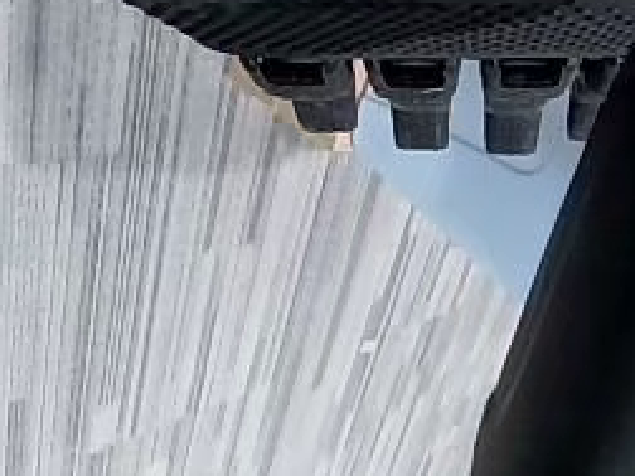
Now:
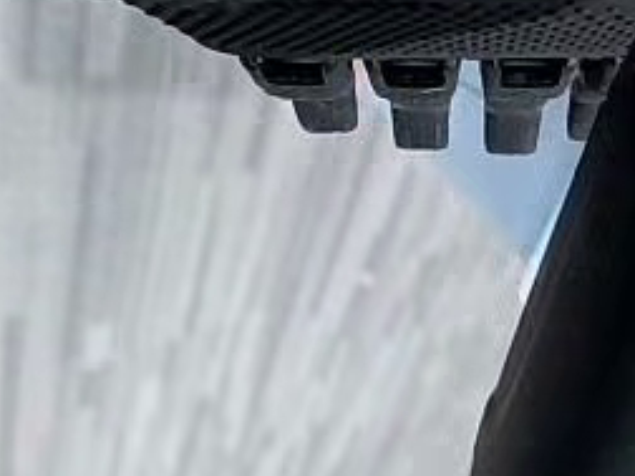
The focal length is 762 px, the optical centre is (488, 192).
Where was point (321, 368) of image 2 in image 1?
[328, 442]
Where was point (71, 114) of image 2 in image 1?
[73, 193]
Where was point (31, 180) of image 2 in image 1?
[34, 260]
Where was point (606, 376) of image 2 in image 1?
on the gripper
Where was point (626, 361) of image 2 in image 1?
on the gripper
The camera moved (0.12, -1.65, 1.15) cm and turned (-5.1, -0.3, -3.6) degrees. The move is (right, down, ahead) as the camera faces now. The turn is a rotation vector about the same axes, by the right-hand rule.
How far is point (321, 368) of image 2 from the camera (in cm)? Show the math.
Match in image 1: (328, 442)
Lens distortion: small
Without the rotation = (328, 442) rotated by (5.1, 0.3, 3.6) degrees = (323, 359)
Disparity in y = 359 - 368 = -9 px, too small to triangulate
Estimated depth ≈ 143.2 cm
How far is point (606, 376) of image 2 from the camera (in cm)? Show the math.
Match in image 1: it moves with the camera, so can't triangulate
Estimated depth ≈ 5.5 cm
